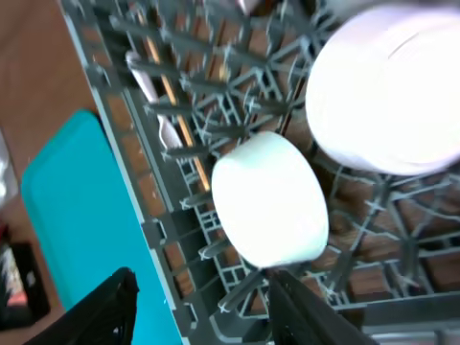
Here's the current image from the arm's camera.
side offset the white cup seen at (268, 199): 53 mm right.
